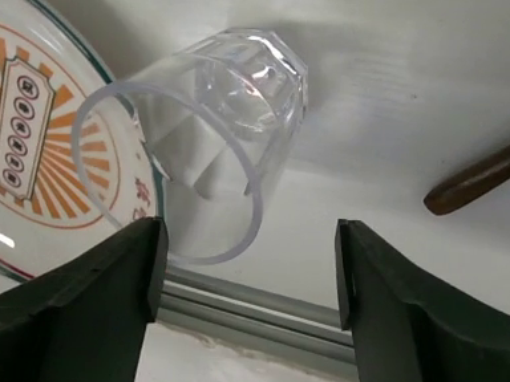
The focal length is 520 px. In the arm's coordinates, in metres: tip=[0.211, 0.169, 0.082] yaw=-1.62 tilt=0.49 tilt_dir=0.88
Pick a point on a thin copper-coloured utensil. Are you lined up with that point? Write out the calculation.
Thin copper-coloured utensil: at (477, 179)
Where the gripper would land: (326, 120)
Offset right in the image ≈ 0.059 m
Offset up in the image ≈ -0.009 m
Image right, in the arm's axes = (cos(yaw), sin(yaw)) = (cos(-1.62), sin(-1.62)) = (-0.049, -0.999)
Image up, in the arm's axes = (-sin(yaw), cos(yaw)) = (0.999, -0.049)
Move = offset right * image right + offset up * image up = 0.059 * (-0.049, -0.999) + (-0.009) * (0.999, -0.049) = (-0.012, -0.058) m
Target = tip + move = (0.211, 0.169) + (-0.012, -0.058) = (0.199, 0.111) m
Distance to move = sqrt((-0.012)^2 + (-0.058)^2) = 0.059 m
Lined up (within 0.02 m)? 0.059 >= 0.02, so no
